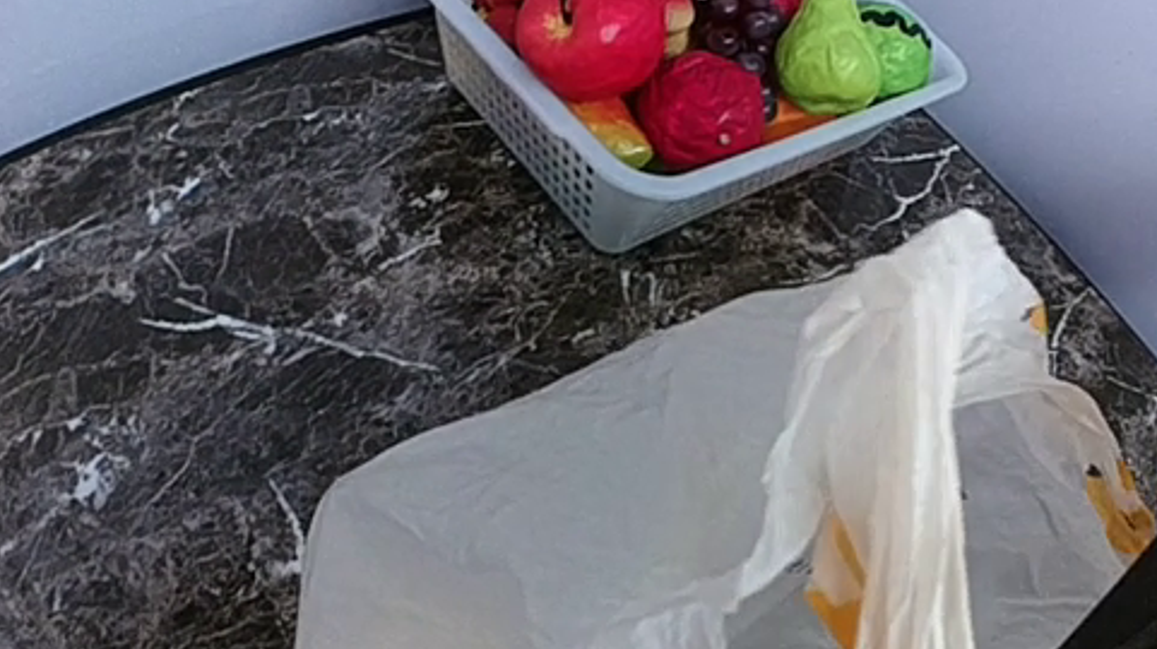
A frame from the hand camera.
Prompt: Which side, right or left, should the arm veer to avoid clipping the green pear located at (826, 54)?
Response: Left.

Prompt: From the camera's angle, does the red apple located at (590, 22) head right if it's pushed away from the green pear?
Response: No.

